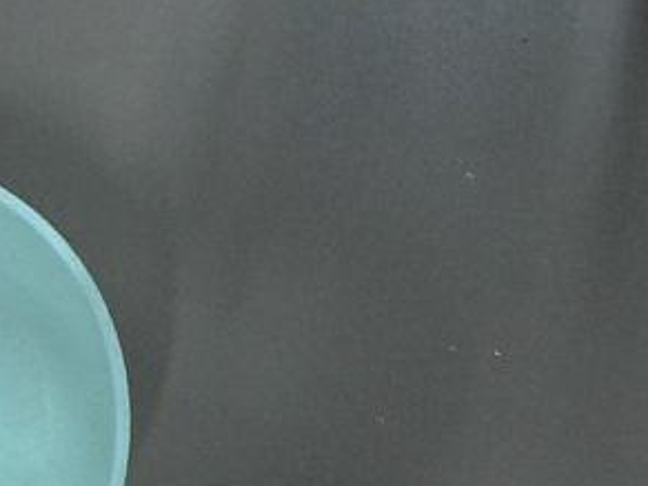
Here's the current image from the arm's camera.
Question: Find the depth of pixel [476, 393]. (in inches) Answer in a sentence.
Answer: In camera coordinates, pixel [476, 393] has a depth of 11.8 in.

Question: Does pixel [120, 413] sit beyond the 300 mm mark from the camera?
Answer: No

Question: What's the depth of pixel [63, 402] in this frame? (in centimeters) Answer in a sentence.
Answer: Along the camera's viewing axis, pixel [63, 402] is 28.8 cm out.

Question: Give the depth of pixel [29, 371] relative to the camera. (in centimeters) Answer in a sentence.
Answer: Pixel [29, 371] is at a depth of 29.5 cm.

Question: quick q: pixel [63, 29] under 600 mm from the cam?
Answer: Yes

